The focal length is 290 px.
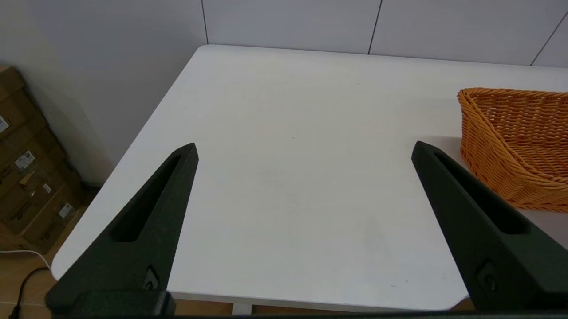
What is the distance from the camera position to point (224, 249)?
313mm

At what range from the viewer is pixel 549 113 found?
437 mm

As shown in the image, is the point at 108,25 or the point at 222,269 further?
the point at 108,25

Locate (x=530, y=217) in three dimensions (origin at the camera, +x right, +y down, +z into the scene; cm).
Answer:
(31.8, 7.1, 37.2)

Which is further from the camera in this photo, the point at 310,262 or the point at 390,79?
the point at 390,79

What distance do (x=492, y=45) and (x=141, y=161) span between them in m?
0.812

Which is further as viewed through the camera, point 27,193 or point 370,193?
point 27,193

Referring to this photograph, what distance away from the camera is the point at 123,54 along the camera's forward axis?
0.751 m

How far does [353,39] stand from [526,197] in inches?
19.66

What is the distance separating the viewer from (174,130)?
44.8 cm

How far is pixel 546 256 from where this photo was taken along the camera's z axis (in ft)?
0.221

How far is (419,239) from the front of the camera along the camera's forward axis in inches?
13.45

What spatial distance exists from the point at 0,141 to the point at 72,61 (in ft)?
1.087

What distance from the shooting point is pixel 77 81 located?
83.2 centimetres

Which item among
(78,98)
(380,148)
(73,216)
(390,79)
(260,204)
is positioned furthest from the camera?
(73,216)

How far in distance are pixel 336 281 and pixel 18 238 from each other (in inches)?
45.07

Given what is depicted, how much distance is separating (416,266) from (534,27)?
697 mm

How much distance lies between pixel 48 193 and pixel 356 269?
1.182 m

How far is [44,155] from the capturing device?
0.988 m

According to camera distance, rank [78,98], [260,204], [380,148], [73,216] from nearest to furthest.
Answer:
[260,204]
[380,148]
[78,98]
[73,216]

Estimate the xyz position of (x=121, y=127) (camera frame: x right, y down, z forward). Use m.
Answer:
(-0.554, -0.118, 0.944)

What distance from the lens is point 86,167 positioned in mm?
1122

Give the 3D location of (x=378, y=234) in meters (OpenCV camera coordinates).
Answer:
(0.108, 0.085, 0.342)
